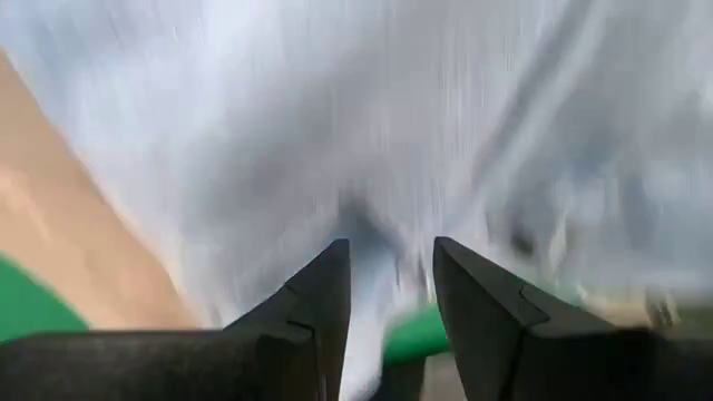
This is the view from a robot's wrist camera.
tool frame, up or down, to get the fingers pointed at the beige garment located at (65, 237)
down
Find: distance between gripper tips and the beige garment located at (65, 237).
16.8 centimetres
